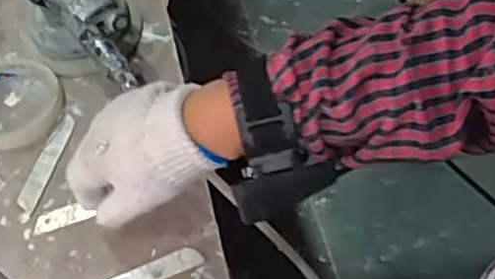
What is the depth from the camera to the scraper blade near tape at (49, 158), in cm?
56.8
